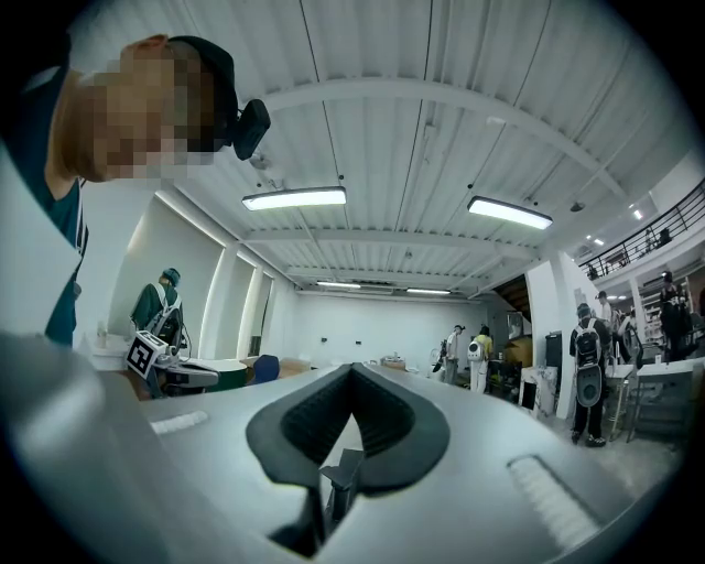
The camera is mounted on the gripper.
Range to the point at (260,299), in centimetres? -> 411.1 cm.
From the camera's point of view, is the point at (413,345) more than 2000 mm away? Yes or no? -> Yes.
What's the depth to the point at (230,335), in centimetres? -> 304.8 cm.
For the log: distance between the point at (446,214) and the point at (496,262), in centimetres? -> 226.6 cm.
